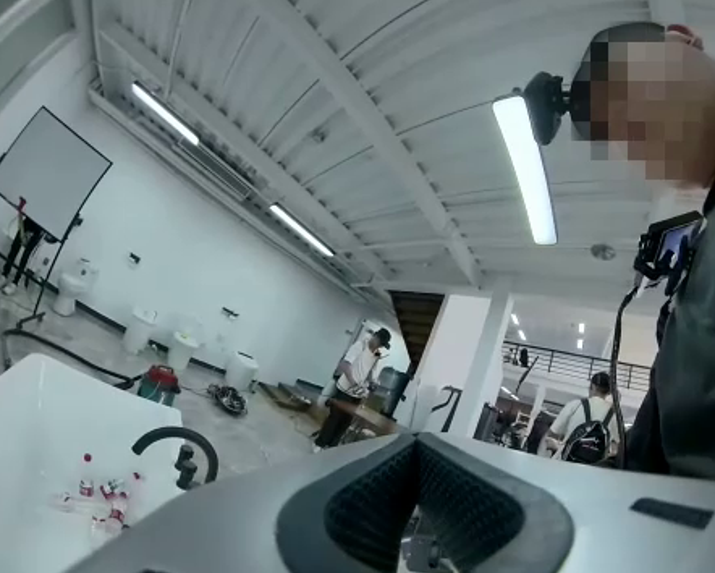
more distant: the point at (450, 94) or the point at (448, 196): the point at (448, 196)
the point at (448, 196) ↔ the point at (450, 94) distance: 1.1 meters
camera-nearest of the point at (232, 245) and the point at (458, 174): the point at (458, 174)
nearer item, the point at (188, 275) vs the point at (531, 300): the point at (531, 300)
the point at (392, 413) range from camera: 4.2 meters
